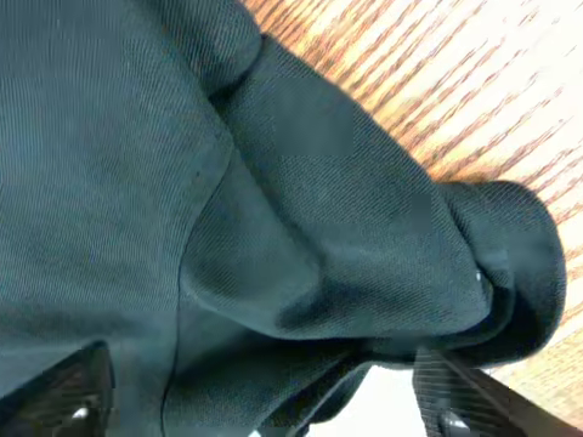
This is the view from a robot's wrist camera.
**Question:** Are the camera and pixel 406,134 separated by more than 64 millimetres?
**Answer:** Yes.

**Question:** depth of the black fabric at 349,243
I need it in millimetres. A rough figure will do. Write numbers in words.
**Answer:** One hundred twenty-seven millimetres.

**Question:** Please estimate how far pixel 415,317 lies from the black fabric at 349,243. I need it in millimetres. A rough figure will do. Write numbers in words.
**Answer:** Thirty-eight millimetres.

